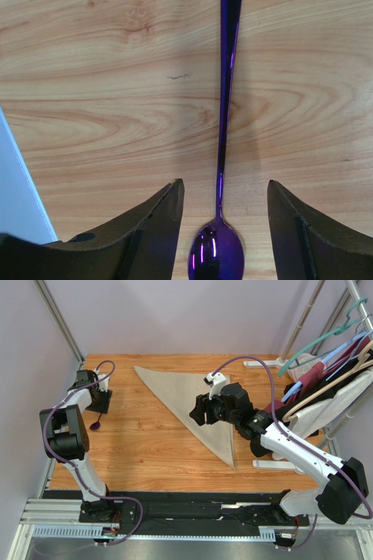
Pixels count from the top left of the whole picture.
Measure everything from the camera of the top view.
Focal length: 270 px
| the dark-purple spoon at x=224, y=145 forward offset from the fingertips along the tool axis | 1.1 in |
